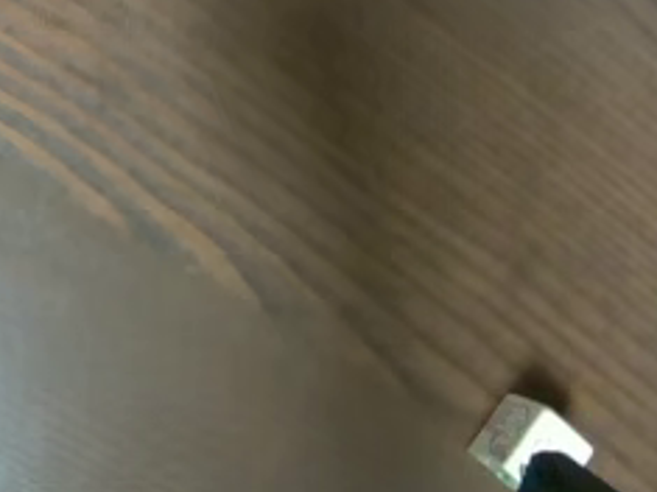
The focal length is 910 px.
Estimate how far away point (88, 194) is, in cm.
34.9
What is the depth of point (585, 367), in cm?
40.1
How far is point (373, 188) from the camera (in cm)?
37.8
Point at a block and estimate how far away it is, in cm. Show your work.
Position in the image: (526, 429)
Edge pixels: (504, 479), (558, 414)
Size in the image = √((558 - 504)² + (479 - 414)²) = 85 px
Actual size ≈ 3.4 cm
Distance = focal length · actual size / size in the image = 910 · 3.4 / 85 = 36.4 cm
